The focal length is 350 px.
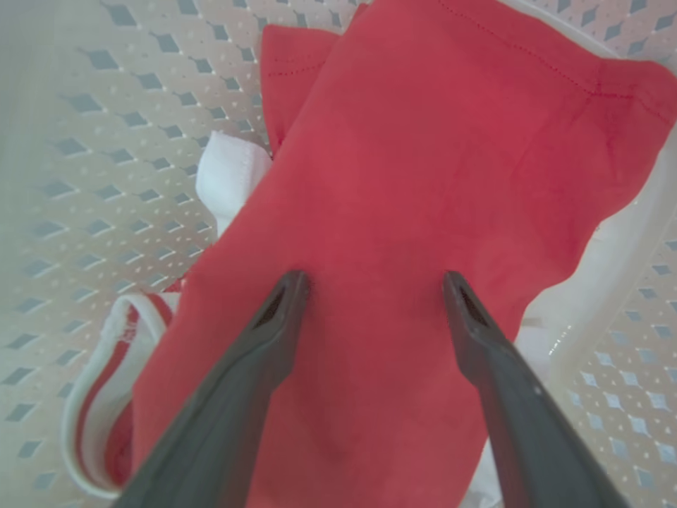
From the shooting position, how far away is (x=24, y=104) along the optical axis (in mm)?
89

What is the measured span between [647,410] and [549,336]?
0.170ft

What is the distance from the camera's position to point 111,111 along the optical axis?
109 millimetres

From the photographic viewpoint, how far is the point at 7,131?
8.9 cm

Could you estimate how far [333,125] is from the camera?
0.12 meters

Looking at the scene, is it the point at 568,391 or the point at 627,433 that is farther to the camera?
the point at 568,391

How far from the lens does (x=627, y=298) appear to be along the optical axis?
5.36 inches

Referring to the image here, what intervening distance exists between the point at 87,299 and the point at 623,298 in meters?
0.22

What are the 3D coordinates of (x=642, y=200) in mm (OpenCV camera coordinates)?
(140, -25, 142)

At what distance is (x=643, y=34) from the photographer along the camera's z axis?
0.383ft

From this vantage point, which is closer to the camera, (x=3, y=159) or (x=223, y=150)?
(x=3, y=159)

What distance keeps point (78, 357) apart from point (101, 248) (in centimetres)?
4.4

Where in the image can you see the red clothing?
(427, 162)

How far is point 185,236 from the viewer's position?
0.528 ft

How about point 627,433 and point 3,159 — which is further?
point 627,433

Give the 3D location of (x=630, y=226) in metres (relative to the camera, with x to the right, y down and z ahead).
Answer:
(0.137, -0.013, 0.146)

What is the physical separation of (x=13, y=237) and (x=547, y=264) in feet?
0.59

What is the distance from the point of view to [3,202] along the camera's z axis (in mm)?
95
